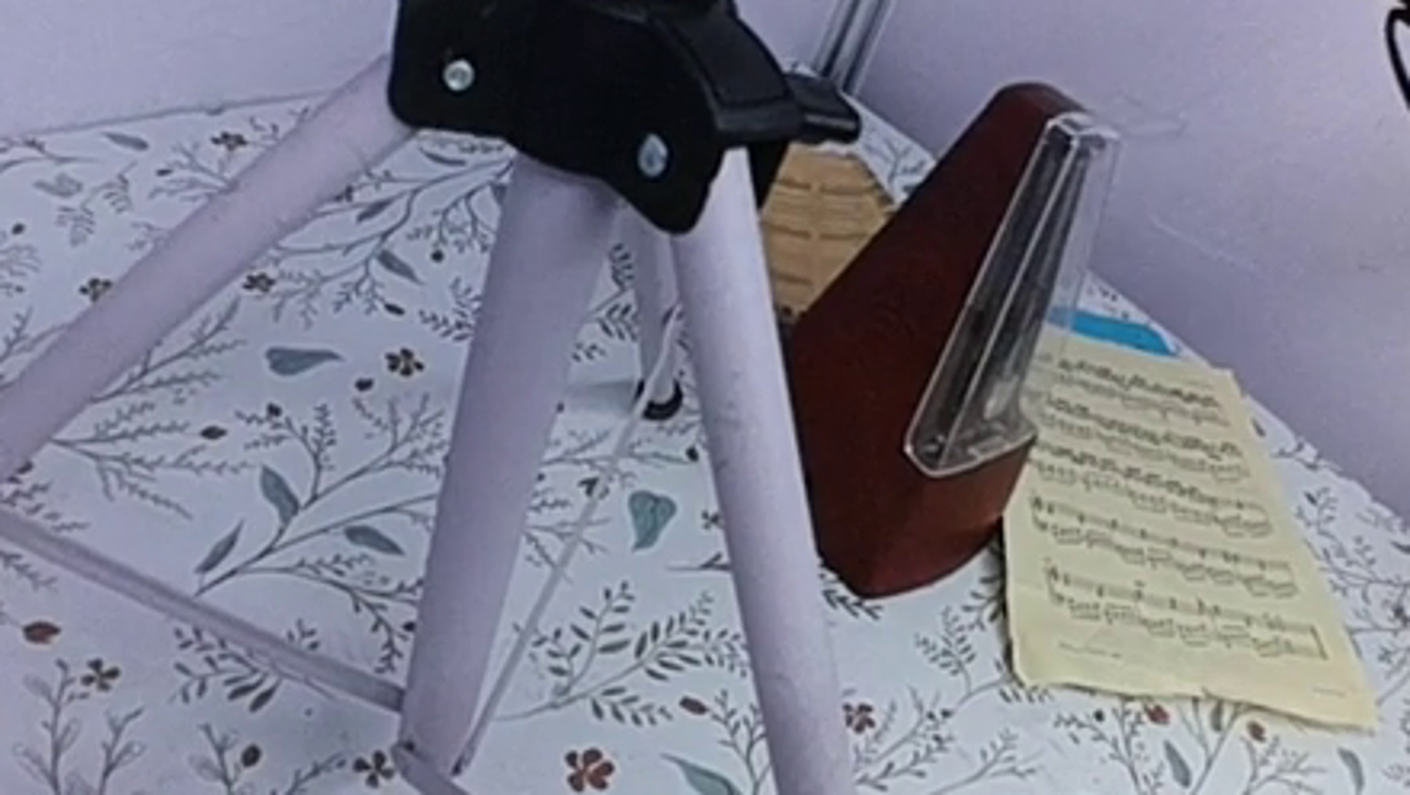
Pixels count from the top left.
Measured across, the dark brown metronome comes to 9.3 cm.
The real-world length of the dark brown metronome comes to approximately 20.3 cm.
